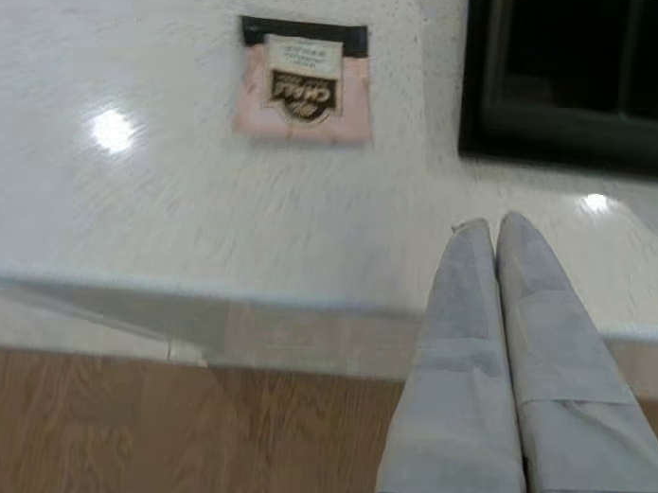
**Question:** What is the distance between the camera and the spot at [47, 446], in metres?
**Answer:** Somewhere near 1.241 metres.

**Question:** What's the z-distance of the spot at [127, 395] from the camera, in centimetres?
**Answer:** Its depth is about 125.3 centimetres.

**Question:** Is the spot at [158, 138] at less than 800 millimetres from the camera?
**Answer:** Yes.

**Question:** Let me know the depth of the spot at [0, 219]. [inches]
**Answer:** The depth is 16.9 inches.

